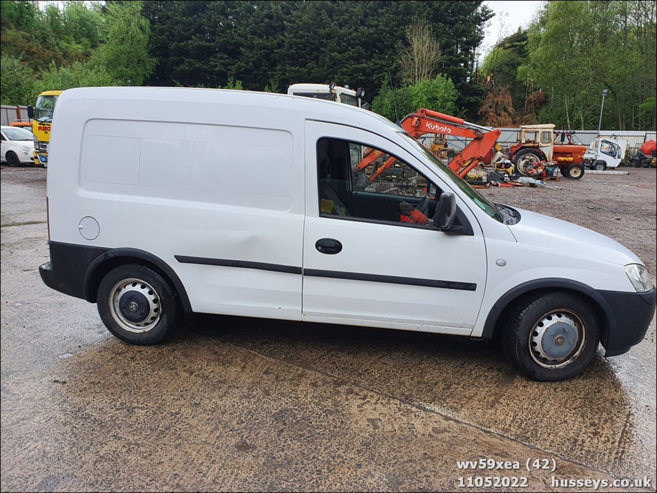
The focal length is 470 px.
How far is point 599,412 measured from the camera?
3.23m

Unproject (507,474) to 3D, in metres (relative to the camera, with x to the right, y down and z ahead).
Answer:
(0.99, 1.27, 2.64)

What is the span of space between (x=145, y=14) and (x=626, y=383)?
4988 cm

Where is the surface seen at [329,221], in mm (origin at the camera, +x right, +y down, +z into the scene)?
(6, -186, 3537)

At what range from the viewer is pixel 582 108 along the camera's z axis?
43.3 meters

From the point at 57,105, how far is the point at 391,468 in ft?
12.1

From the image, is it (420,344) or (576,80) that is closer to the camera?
(420,344)

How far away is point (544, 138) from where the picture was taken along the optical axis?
905 inches

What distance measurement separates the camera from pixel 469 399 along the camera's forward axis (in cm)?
333

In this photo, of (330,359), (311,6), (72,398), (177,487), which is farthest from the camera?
(311,6)

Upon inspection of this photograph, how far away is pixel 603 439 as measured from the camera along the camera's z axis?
295 centimetres

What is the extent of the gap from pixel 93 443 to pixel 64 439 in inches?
7.1

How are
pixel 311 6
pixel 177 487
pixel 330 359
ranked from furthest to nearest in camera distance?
1. pixel 311 6
2. pixel 330 359
3. pixel 177 487

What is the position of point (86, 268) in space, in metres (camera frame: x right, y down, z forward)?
(-1.97, 0.18, 3.88)

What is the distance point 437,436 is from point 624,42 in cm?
4748

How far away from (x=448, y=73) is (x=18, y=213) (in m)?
32.9

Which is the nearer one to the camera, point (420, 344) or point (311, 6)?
point (420, 344)

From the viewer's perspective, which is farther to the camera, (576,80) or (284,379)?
(576,80)

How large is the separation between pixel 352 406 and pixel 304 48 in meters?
42.1

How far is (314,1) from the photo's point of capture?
41500 millimetres

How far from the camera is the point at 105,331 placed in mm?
4281

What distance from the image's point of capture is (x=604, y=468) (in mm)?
2701

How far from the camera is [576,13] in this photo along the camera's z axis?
38250 mm
